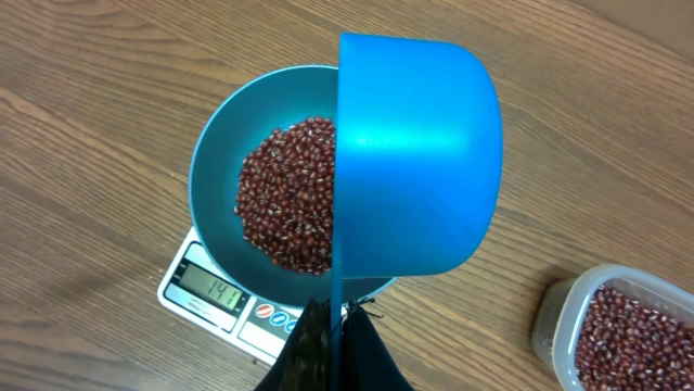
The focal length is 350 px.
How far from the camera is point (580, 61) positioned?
0.386 metres

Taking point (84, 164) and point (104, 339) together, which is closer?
point (104, 339)

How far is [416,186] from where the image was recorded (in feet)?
0.306

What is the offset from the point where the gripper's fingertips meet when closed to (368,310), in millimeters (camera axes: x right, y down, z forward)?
(23, 73, 231)

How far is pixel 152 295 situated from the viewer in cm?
31.2

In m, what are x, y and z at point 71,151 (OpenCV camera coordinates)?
(-0.255, -0.039, 0.325)

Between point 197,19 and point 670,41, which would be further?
point 670,41

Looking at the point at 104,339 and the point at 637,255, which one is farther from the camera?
the point at 637,255

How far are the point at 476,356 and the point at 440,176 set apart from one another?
29.9 cm

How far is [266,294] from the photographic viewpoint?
0.225 m

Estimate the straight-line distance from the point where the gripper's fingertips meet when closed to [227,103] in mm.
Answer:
190

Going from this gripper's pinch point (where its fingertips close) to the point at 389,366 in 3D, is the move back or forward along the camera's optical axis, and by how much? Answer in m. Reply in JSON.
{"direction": "back", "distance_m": 0.034}

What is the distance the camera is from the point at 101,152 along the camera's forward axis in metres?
0.327

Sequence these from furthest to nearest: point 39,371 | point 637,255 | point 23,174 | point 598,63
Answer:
point 598,63 → point 637,255 → point 23,174 → point 39,371

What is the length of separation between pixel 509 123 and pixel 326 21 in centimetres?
21.9

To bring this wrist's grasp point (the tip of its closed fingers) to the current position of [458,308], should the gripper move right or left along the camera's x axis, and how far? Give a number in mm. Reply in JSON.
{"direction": "right", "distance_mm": 109}

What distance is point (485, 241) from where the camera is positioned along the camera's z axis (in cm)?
34.5

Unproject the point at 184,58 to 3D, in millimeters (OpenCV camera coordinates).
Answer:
(-159, -135, 348)

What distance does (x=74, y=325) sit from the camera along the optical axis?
0.996 feet

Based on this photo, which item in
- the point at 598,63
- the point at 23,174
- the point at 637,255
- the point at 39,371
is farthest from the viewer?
the point at 598,63

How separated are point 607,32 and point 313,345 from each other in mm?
494

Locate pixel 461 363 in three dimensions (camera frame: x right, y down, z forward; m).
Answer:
(0.109, 0.158, 0.326)

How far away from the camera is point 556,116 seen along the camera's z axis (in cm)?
37.3

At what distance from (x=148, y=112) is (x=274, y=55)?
0.444 ft

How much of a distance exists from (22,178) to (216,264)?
241 mm

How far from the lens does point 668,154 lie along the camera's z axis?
37.7 centimetres

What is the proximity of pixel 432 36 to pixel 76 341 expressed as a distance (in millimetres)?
448
